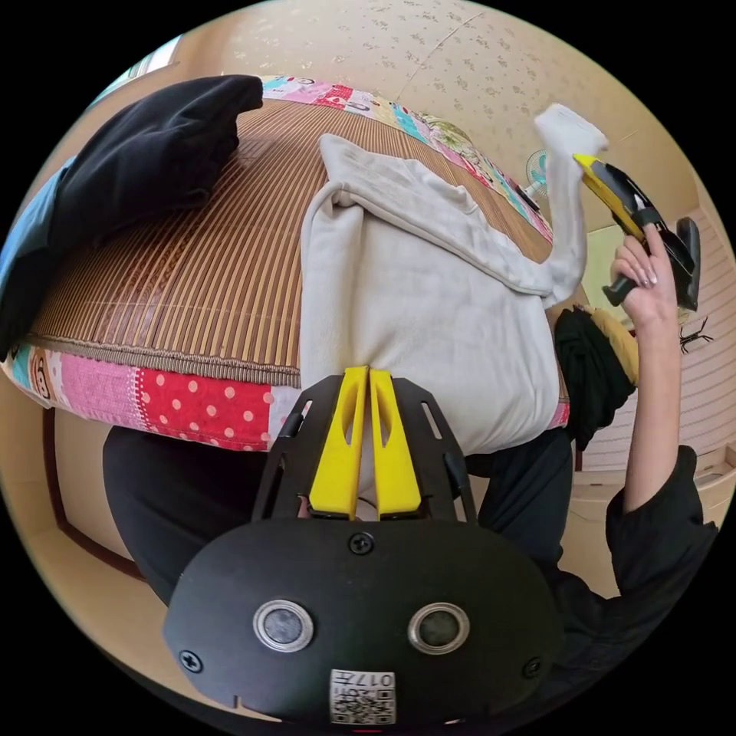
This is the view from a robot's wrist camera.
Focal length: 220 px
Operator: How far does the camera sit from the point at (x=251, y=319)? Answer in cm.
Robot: 15.6 cm or so.
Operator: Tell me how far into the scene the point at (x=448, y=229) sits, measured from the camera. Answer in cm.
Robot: About 27.9 cm from the camera.
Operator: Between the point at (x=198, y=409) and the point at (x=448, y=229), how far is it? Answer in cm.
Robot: I'd say 38.5 cm.
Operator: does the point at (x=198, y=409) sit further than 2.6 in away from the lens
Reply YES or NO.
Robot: YES
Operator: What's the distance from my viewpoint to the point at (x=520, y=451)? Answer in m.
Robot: Roughly 0.397 m from the viewpoint.
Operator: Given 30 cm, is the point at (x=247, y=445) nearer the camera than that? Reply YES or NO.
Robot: YES
